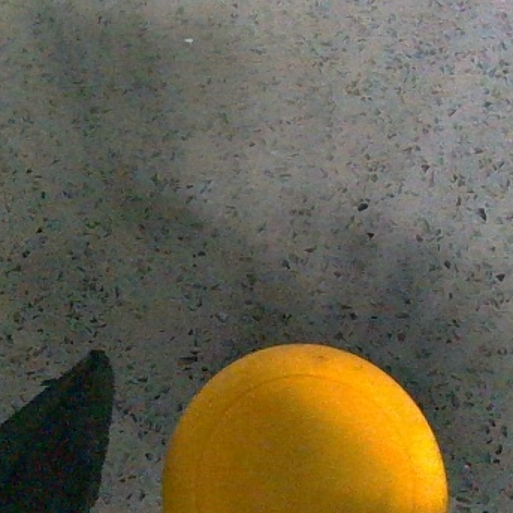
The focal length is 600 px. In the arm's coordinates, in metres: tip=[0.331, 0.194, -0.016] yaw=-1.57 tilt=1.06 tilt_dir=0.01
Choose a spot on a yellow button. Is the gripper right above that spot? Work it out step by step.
Yellow button: pixel (305, 471)
Going straight down, the gripper lands at: (322, 373)
Gap right in the image ≈ -0.005 m
Gap up in the image ≈ -0.019 m
Image right, in the arm's axes = (cos(yaw), sin(yaw)) = (cos(-1.57), sin(-1.57)) = (0.001, -1.000)
Image up, in the arm's axes = (-sin(yaw), cos(yaw)) = (1.000, 0.001)
Move = gap right · image right + gap up · image up = -0.005 · (0.001, -1.000) + (-0.019) · (1.000, 0.001) = (-0.019, 0.005) m
New position = tip + move = (0.331, 0.194) + (-0.019, 0.005) = (0.312, 0.199) m
Distance to move = √((-0.019)² + 0.005²) = 0.01965 m
Lined up (within 0.02 m)? 0.01965 < 0.02, so yes
